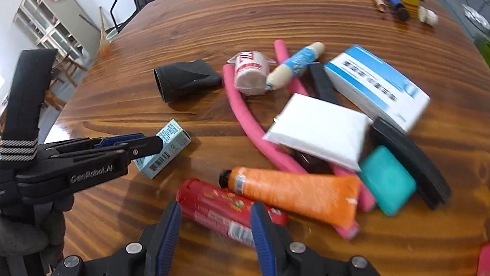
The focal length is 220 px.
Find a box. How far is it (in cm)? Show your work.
Position in the image: (167, 154)
Edges: (140, 171), (182, 129)
Size in pixels = √((182 - 140)² + (171 - 129)²) = 59 px
True size ≈ 6.4 cm
Depth = focal length × true size / size in pixels = 220 × 6.4 / 59 = 23.9 cm
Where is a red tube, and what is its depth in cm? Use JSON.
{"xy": [226, 214], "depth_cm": 15.8}
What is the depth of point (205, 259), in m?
0.174
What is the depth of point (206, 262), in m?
0.172
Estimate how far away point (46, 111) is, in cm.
251.1
